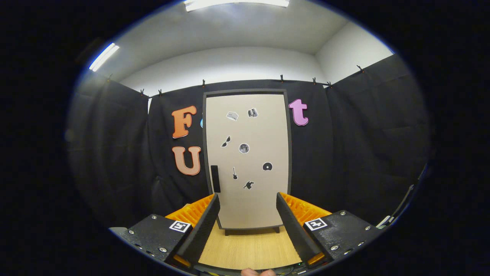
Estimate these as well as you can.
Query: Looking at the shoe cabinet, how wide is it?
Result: about 36.0 centimetres
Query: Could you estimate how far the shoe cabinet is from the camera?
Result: about 52.1 centimetres
